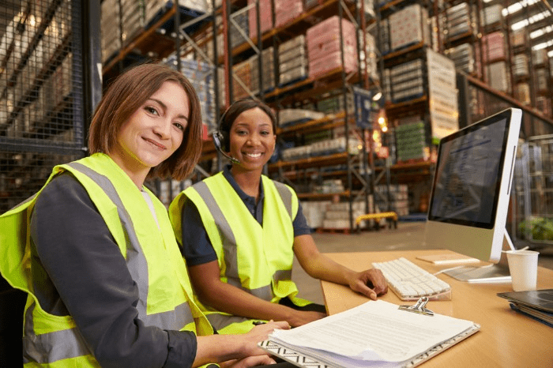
Prompt: The smiling woman wearing headset at <253, 234> width? Reply in plain English.
Response: About 35 cm.

Prompt: Using depth, how far is the smiling woman wearing headset at <253, 234> from the headset at <222, 140>? Reply in plain English.
Response: It comes to 37 cm.

Prompt: Please estimate how far the monitor stand at <487, 270> lies from the computer keyboard at <412, 280>. Reply in plain English.
Response: About 27 cm.

Prompt: Looking at this photo, what's the depth of the monitor stand at <487, 270>? Reply in plain English.
Response: Roughly 130 cm.

Prompt: How long is the white paper with lines at <373, 333>, measured along its longest visible side? Reply in plain English.
Response: About 35 cm.

